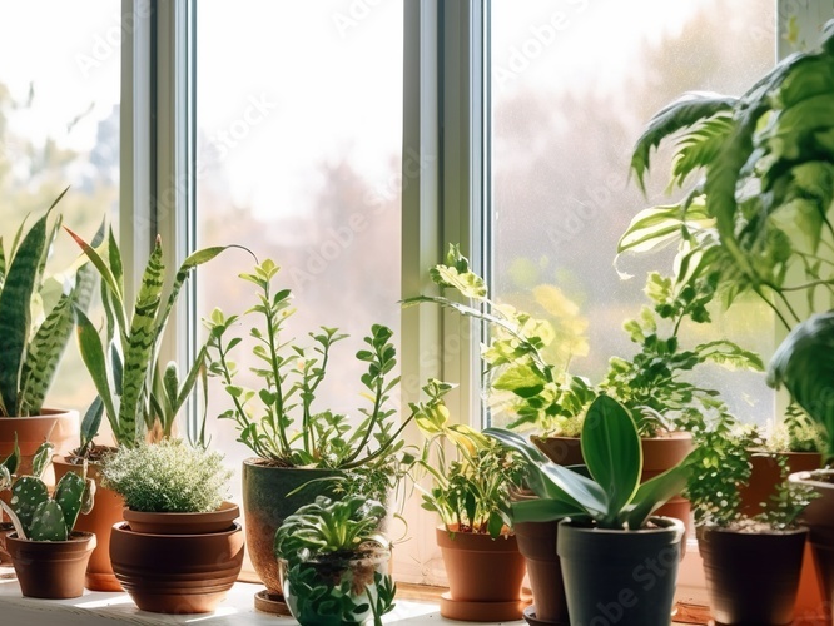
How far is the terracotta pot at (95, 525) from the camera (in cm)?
171.9
